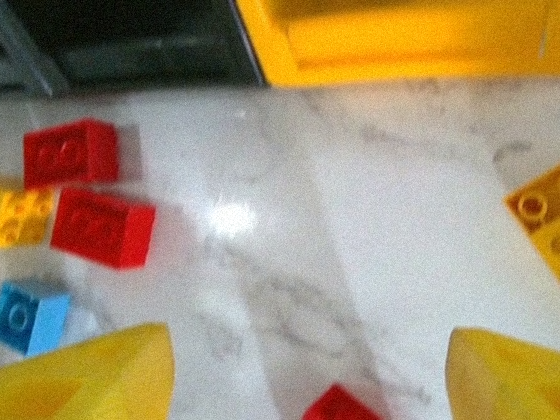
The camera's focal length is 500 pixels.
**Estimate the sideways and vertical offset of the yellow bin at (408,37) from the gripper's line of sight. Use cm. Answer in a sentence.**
Relative to where the gripper currently aims, the yellow bin at (408,37) lies 3 centimetres to the right and 4 centimetres up.

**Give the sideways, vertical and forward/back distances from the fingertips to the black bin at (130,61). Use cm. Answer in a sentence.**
The end effector reaches the black bin at (130,61) with its fingertips after moving 8 centimetres to the left, 2 centimetres up and 16 centimetres forward.

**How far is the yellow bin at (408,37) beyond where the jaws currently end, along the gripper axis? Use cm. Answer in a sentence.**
Along where the gripper points, the separation between its tips and the yellow bin at (408,37) is 11 centimetres.

